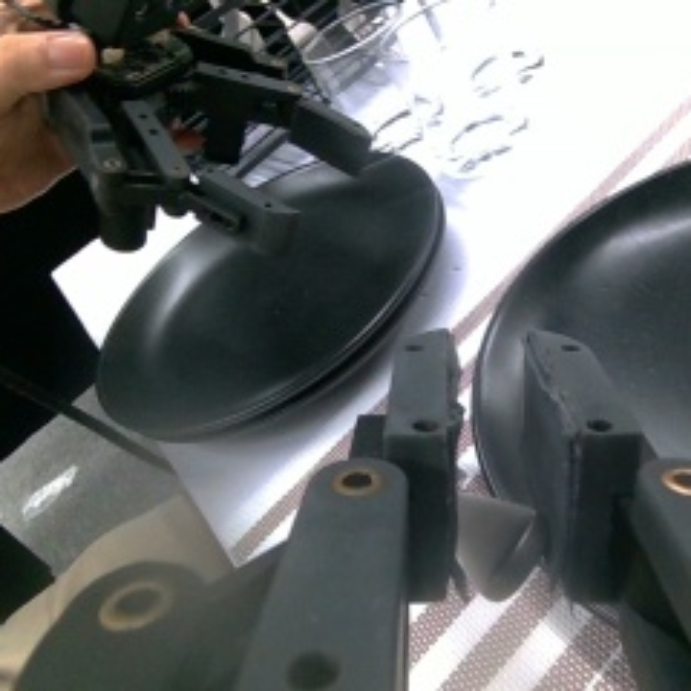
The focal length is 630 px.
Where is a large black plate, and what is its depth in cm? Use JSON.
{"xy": [246, 323], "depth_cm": 34.9}
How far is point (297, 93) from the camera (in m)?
0.290
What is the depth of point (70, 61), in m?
0.227
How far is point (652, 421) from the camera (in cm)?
21.7
